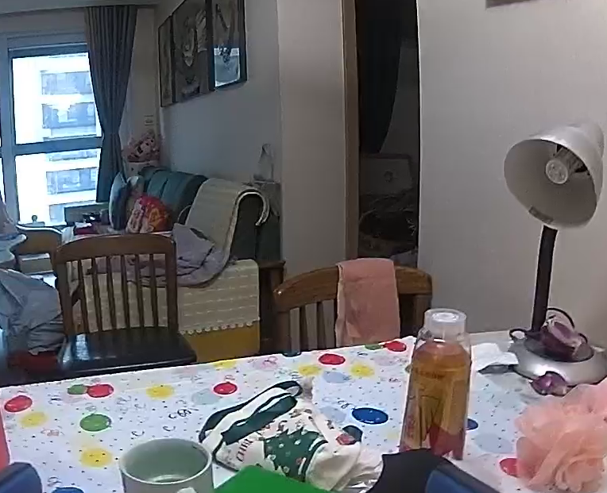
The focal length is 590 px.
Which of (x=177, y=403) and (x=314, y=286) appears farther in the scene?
(x=314, y=286)

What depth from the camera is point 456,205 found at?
142.0 centimetres

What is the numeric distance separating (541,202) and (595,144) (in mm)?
116

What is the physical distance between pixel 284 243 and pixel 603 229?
1639mm

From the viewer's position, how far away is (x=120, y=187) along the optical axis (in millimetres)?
4519

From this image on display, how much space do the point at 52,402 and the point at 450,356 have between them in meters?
0.56

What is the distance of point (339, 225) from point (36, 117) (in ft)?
11.62

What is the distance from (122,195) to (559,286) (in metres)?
3.85

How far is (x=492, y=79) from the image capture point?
124.7cm

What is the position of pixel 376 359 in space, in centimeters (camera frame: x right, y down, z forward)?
(12.2, 18.3, 96.1)

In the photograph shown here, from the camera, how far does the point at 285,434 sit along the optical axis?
60.6cm

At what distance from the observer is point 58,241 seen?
14.618 feet

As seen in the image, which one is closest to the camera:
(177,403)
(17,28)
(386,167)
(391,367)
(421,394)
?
(421,394)

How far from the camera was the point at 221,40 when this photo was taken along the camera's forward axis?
9.970 ft

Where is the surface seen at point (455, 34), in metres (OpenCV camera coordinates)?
(0.371, -0.518, 1.342)

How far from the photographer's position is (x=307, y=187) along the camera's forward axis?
8.255 feet

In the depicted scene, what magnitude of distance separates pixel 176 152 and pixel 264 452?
3893 millimetres

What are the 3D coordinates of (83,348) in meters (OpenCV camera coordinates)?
(-0.735, 0.329, 1.870)

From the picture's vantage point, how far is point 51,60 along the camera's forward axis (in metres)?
4.79

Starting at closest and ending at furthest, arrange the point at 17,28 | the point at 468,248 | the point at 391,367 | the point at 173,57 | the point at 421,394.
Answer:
the point at 421,394 → the point at 391,367 → the point at 468,248 → the point at 173,57 → the point at 17,28

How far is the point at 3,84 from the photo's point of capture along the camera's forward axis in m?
4.63

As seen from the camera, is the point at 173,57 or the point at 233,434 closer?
the point at 233,434

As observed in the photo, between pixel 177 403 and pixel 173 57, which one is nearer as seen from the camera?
pixel 177 403
